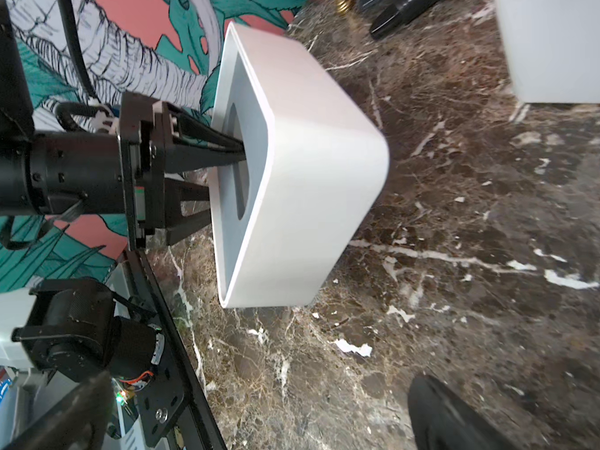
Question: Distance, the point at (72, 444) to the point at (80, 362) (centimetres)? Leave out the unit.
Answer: 27.1

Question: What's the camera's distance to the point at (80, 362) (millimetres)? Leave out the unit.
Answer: 272

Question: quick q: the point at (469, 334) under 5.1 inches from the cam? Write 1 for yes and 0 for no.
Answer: 0

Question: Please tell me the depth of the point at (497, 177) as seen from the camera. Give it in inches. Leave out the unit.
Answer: 9.7

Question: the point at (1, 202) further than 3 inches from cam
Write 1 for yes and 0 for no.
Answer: 1

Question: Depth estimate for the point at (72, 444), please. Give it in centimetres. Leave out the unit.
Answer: 6.9

